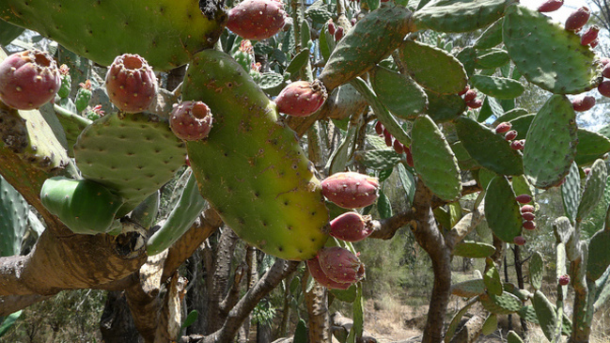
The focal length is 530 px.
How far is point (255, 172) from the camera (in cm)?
67.1
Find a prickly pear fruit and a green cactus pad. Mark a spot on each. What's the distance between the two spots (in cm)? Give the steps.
Prickly pear fruit: pixel (131, 83), depth ≈ 53.0 cm
Green cactus pad: pixel (254, 163), depth ≈ 66.8 cm
Difference in the image plane ≈ 13.5 cm
Depth difference = 66.8 - 53.0 = 13.8 cm
Total distance = √(difference in the image plane² + depth difference²) = √(13.5² + 13.8²) = 19.3 cm
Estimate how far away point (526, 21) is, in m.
0.867
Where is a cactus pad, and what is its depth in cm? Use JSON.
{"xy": [129, 155], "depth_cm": 70.0}
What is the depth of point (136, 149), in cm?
69.3
